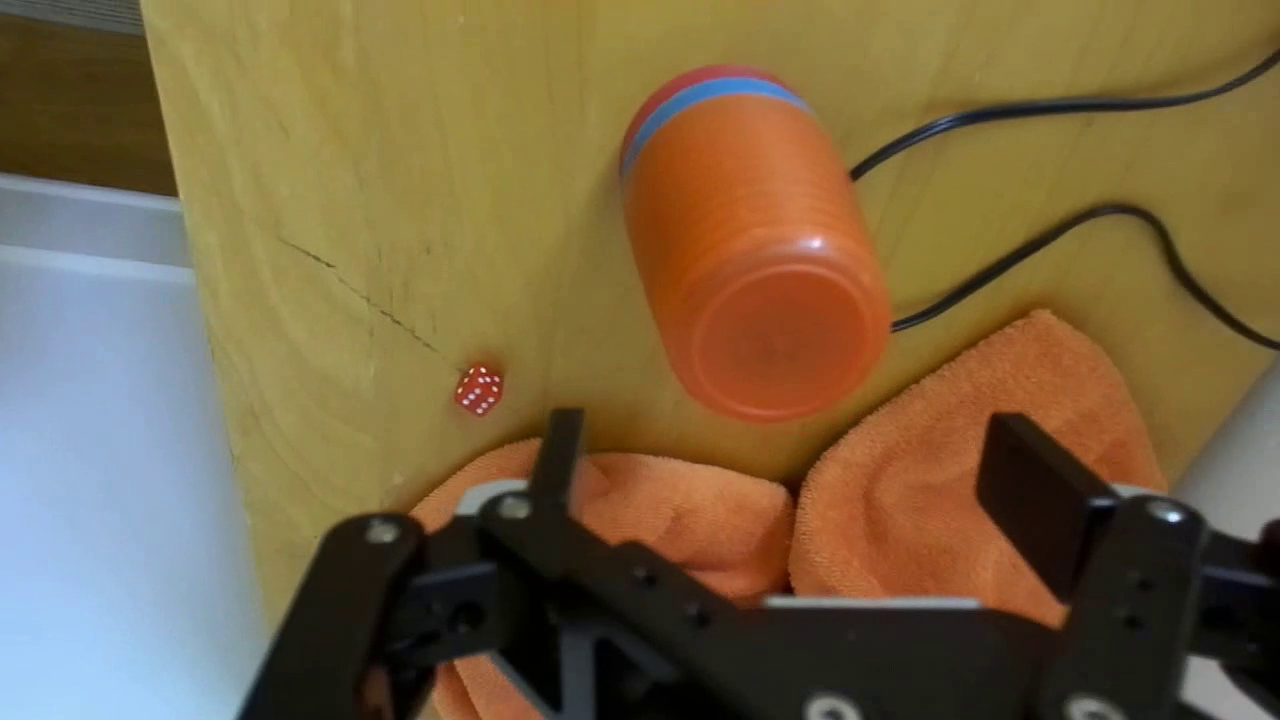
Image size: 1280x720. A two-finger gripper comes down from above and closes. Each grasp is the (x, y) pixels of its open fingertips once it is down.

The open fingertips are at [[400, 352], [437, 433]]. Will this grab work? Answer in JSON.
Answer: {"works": false, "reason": "misses"}

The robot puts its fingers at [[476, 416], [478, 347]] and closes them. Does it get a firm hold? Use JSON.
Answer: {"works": true}

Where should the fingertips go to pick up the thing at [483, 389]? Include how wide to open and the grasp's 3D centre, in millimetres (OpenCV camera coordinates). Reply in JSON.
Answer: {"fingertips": [[444, 361], [515, 404]], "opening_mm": 37, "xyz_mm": [-74, 9, 328]}

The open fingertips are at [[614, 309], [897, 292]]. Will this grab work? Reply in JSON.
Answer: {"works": true}

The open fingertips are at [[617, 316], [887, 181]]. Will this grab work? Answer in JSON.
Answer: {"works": true}

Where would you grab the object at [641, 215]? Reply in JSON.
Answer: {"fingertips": [[618, 313], [896, 207]]}

